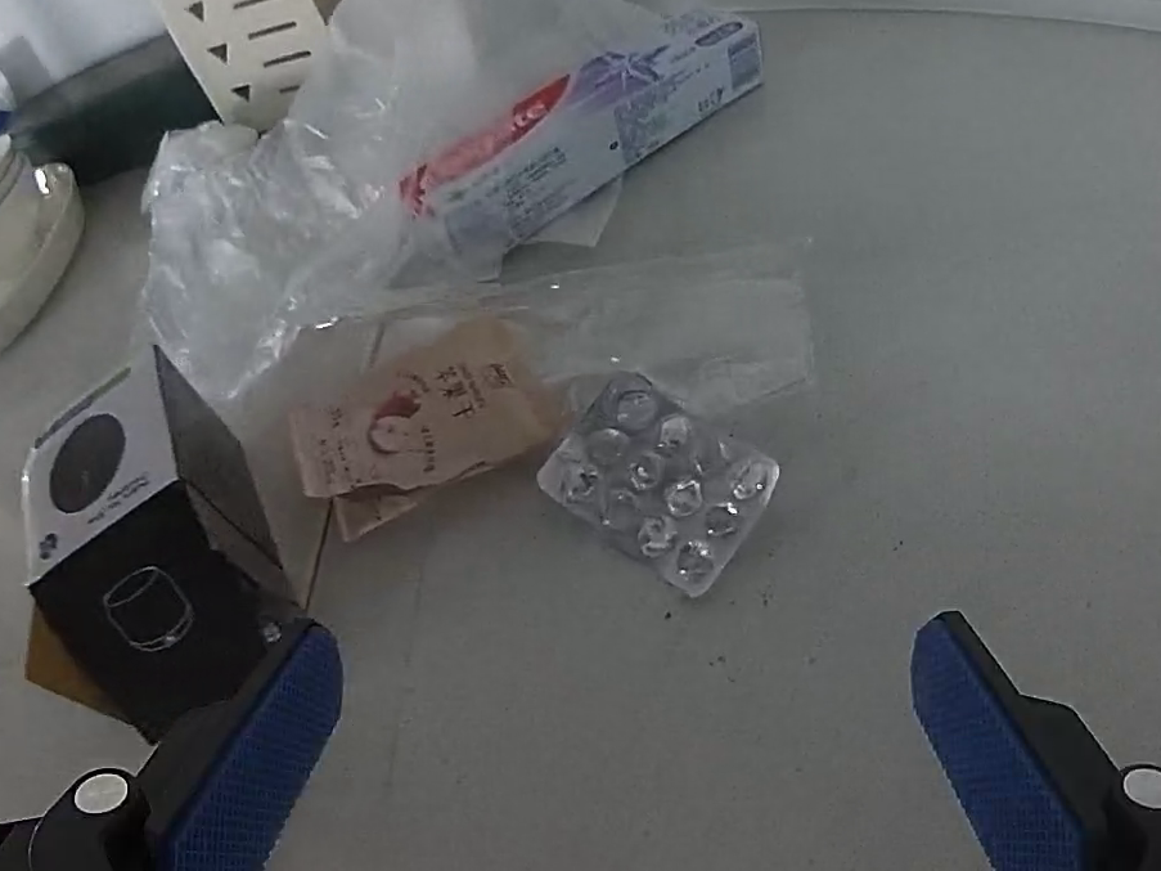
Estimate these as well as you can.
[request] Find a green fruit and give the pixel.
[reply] not in this picture
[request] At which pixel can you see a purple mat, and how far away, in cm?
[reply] no purple mat visible
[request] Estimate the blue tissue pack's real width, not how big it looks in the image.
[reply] not in view
[request] How wide is the empty blister pack where the fingers would close on it?
[reply] 8.0 centimeters
[request] Can you see a tan snack packet?
[reply] yes
